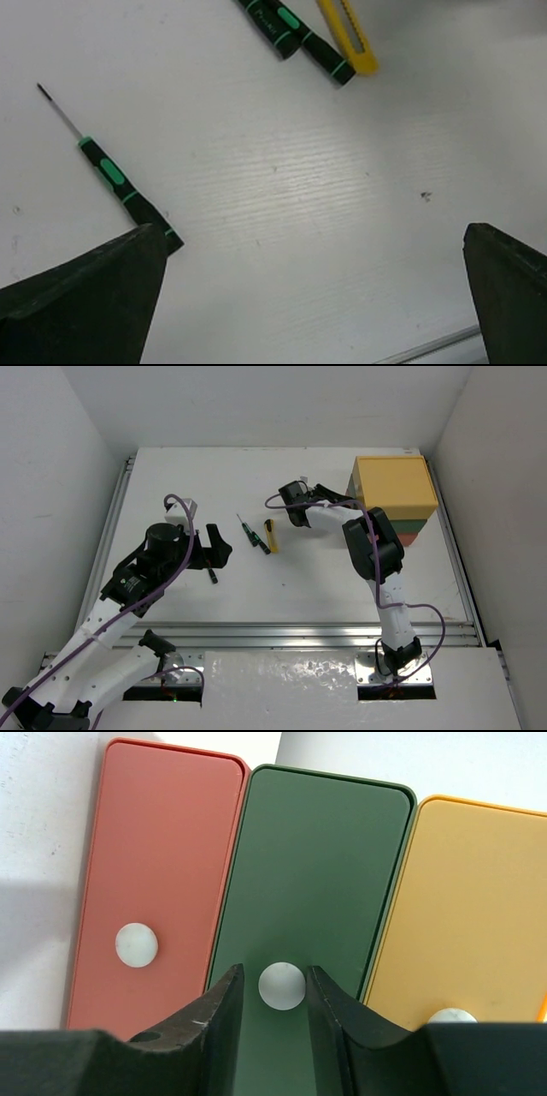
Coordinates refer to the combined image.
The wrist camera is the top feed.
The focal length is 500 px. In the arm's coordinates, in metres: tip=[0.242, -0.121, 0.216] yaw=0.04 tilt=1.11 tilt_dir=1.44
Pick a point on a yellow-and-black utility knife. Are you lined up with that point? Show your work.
Yellow-and-black utility knife: at (336, 3)
Where the gripper would land if lowered vertically: (223, 259)
Error right in the image ≈ 0.082 m
Error up in the image ≈ 0.211 m
Image right, in the arm's axes = (cos(yaw), sin(yaw)) = (cos(0.04), sin(0.04)) = (0.999, 0.040)
Image up, in the arm's axes = (-sin(yaw), cos(yaw)) = (-0.040, 0.999)
Move = error right · image right + error up · image up = 0.082 · (0.999, 0.040) + 0.211 · (-0.040, 0.999) = (0.073, 0.214) m
New position = tip + move = (0.242, -0.121) + (0.073, 0.214) = (0.315, 0.093) m
Distance to move = √(0.073² + 0.214²) = 0.226 m
Lined up (within 0.02 m)? 0.226 ≥ 0.02, so no
